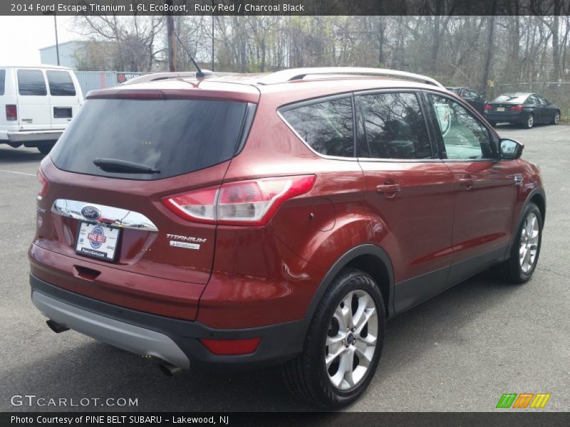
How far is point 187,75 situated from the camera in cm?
378

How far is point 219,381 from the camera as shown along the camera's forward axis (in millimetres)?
3518

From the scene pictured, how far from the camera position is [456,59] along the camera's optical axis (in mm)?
40344

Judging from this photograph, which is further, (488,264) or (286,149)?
(488,264)

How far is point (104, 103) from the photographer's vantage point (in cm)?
332

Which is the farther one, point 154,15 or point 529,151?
point 154,15

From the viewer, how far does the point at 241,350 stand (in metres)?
2.70

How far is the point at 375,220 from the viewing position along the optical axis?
3.31 m

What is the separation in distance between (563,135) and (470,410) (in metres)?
22.2

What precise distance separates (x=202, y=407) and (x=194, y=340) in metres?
0.76

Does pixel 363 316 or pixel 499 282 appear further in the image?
pixel 499 282

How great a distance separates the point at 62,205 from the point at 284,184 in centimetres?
122

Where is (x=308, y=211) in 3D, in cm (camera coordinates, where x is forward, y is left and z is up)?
(286, -12, 1)

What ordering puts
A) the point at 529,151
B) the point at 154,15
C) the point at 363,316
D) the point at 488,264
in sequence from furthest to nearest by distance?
the point at 154,15, the point at 529,151, the point at 488,264, the point at 363,316

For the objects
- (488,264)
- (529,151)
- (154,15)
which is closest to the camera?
(488,264)

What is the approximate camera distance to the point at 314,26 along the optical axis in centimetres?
4088

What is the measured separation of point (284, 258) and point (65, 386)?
1.65 m

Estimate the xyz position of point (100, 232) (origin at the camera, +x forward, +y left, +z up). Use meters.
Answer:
(2.91, 0.92, -0.09)

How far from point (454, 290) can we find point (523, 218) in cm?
88

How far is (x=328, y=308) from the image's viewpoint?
2.96m

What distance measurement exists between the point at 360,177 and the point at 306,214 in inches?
20.4

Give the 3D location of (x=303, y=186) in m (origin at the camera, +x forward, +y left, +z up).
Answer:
(2.86, -0.09, 0.13)

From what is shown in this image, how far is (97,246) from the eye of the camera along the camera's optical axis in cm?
290
